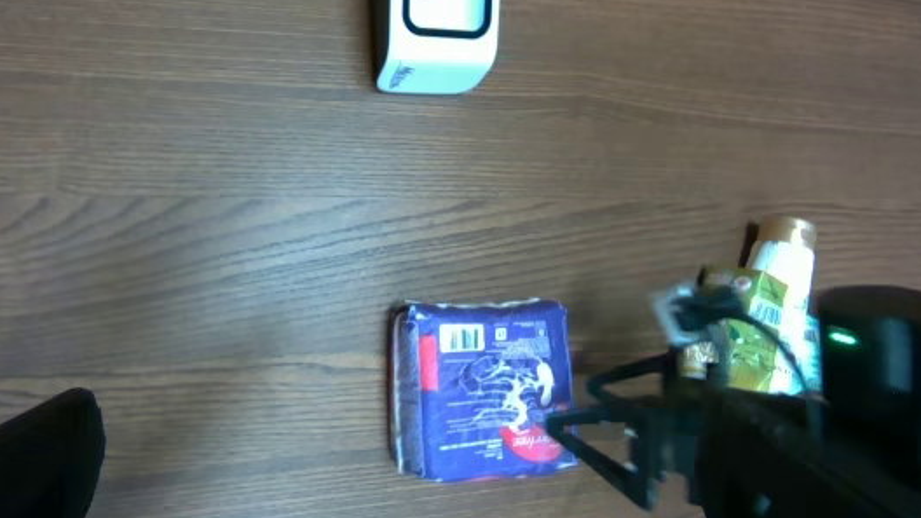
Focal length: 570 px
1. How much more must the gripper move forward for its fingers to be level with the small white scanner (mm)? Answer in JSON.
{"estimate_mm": 381}
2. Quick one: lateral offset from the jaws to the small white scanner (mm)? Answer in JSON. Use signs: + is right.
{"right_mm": 33}
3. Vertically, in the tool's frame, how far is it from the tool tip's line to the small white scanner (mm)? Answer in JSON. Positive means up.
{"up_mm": 34}
